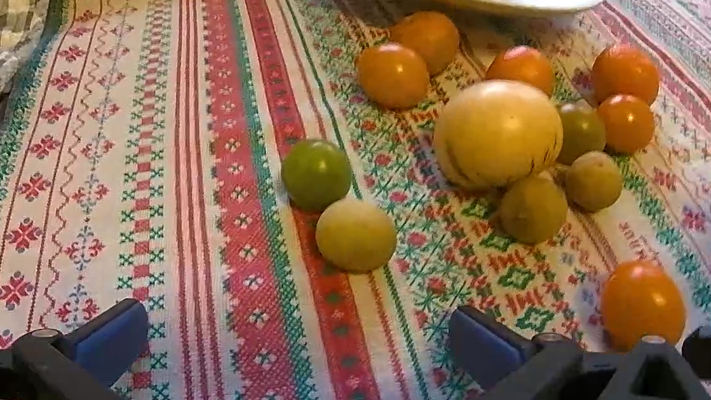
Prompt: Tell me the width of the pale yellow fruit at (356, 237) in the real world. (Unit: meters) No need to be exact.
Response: 0.03 m

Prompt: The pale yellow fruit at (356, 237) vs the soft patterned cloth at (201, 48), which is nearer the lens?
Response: The pale yellow fruit

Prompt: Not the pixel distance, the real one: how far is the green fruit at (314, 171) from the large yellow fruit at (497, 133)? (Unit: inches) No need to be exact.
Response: 3 in

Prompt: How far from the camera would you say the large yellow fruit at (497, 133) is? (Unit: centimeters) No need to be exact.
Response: 16 cm

